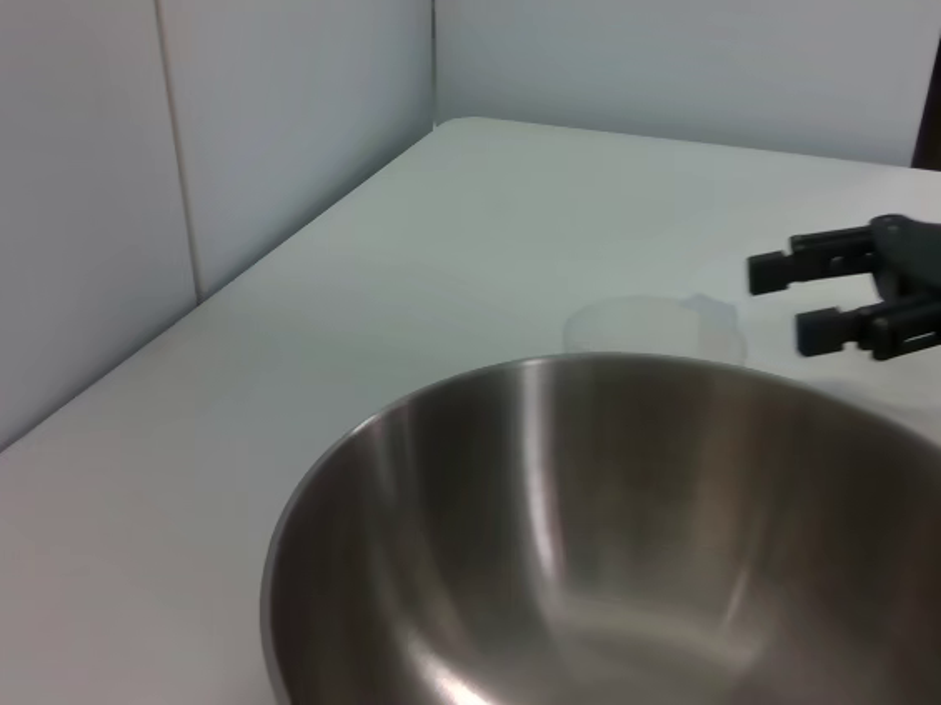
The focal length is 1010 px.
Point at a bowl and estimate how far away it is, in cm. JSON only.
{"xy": [625, 539], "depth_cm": 37.3}
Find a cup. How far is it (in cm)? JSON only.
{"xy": [657, 325], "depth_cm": 55.9}
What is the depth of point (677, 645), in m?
0.361
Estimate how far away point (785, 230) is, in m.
0.656
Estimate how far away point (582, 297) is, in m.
0.591
